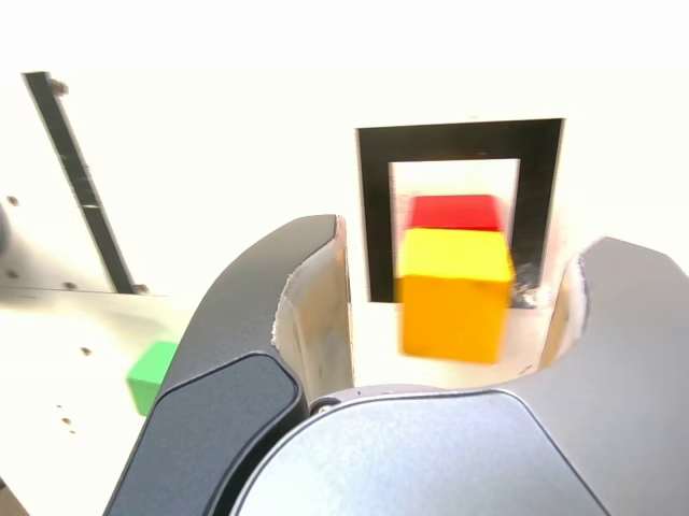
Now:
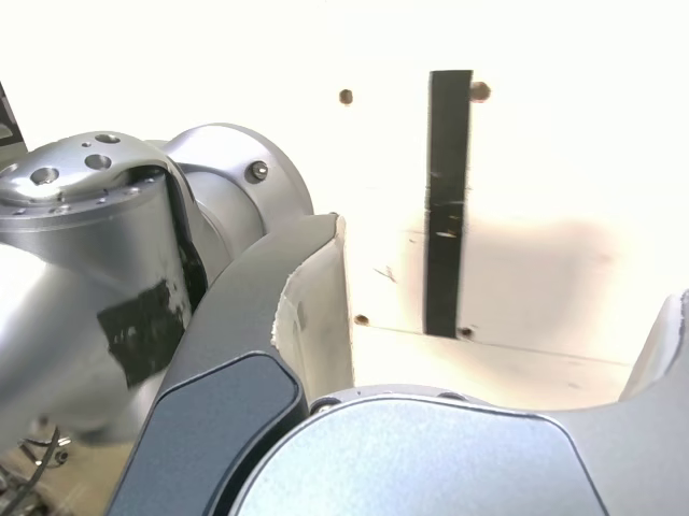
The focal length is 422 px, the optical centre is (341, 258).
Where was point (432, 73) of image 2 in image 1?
[25, 76]
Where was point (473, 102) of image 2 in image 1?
[56, 96]
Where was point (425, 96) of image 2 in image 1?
[27, 93]
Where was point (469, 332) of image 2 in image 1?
[144, 287]
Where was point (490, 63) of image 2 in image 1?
[57, 65]
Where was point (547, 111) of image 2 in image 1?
[109, 99]
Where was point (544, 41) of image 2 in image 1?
[83, 45]
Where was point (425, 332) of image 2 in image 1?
[116, 291]
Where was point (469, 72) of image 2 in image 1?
[44, 73]
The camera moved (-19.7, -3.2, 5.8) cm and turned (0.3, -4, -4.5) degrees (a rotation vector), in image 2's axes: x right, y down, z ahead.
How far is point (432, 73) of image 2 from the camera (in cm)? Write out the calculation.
Match in image 1: (25, 76)
Lens distortion: small
Corrected for the turn = (25, 76) rotated by (-0.3, 4, 4.5) degrees = (83, 65)
Shift in x = 83 - 432 = -349 px
Pixels from centre = 83 - 341 = -258 px
Depth = (focal length * move right - pixels from centre * move ahead) / shift = (422 * (-19.7) - (-258) * 5.8) / (-349) = (-8313.4 - (-1496.4)) / (-349) = -6817 / (-349) = 19.5 cm
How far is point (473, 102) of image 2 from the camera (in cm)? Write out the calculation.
Match in image 1: (56, 96)
Lens distortion: small
Corrected for the turn = (56, 96) rotated by (-0.3, 4, 4.5) degrees = (110, 85)
Shift in x = 110 - 473 = -363 px
Pixels from centre = 110 - 341 = -231 px
Depth = (focal length * move right - pixels from centre * move ahead) / shift = (422 * (-19.7) - (-231) * 5.8) / (-363) = (-8313.4 - (-1339.8)) / (-363) = -6973.6 / (-363) = 19.2 cm
